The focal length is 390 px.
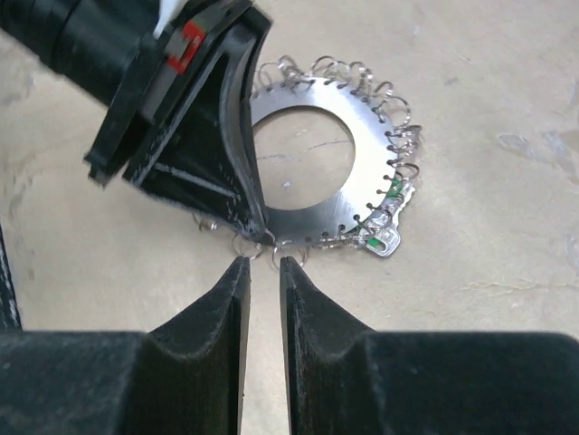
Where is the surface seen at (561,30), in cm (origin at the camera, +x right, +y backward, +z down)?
(18.8, -28.2, -12.9)

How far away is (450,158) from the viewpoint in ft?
0.87

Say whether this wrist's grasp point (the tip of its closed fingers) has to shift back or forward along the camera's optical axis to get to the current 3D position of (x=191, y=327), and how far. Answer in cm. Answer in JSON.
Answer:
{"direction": "back", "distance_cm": 7.0}

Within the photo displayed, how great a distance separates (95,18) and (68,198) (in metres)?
0.20

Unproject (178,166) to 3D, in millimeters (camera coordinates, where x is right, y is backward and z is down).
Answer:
(-58, -202, -27)

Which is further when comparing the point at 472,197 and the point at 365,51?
the point at 365,51

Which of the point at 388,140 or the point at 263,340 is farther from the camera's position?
the point at 388,140

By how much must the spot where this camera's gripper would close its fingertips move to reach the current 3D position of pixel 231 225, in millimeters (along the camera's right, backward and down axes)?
(-25, -85, -13)

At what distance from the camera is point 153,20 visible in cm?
16.5

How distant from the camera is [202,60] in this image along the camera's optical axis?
0.15 metres

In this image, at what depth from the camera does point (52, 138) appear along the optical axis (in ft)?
1.13

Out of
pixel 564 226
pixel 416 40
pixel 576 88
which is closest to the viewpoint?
pixel 564 226

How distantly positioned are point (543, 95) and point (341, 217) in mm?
156

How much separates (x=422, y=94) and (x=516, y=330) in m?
0.17

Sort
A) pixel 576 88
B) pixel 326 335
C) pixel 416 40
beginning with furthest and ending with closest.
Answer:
pixel 416 40 → pixel 576 88 → pixel 326 335

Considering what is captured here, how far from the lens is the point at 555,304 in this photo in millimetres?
226

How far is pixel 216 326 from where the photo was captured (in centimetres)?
8.0

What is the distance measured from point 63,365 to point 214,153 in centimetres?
17.6

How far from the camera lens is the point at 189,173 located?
20.5cm

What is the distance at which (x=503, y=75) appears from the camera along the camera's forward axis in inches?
10.99

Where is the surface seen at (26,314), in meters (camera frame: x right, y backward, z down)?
(-0.204, -0.290, 0.075)

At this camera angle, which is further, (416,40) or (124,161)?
(416,40)

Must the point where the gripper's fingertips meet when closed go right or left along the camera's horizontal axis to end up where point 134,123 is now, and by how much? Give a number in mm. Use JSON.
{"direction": "left", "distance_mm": 62}

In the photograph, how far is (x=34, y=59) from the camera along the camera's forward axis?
0.39 meters

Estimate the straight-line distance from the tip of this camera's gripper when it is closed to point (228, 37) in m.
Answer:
0.09

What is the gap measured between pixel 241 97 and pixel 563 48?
0.764ft

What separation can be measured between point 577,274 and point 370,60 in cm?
19.8
